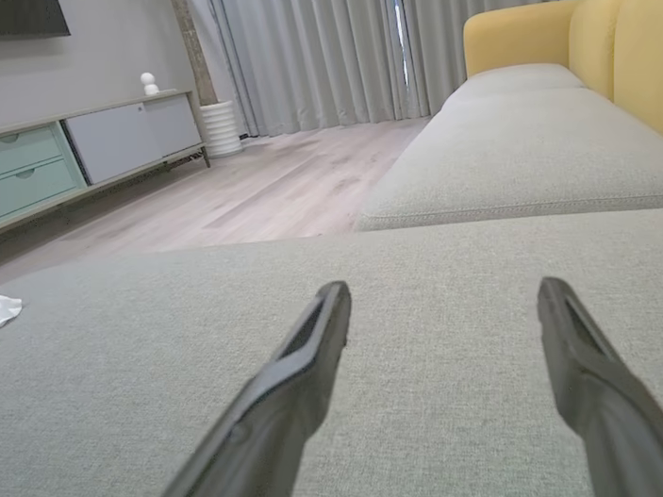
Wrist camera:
1. Guess how far pixel [350, 179] is from the lens.
2.3 metres or so.
2. What's the camera depth reading for pixel [202, 19]?
It's roughly 4.0 metres from the lens.
3. Tell me if pixel [511, 441] is nearer to the camera than 0.09 metres. Yes or no?
no
4. ok so pixel [390, 81] and pixel [527, 456], which one is further away from the camera in this shot
It would be pixel [390, 81].
5. Give me the range from the camera to pixel [277, 174].
Roughly 2.7 metres from the viewpoint.
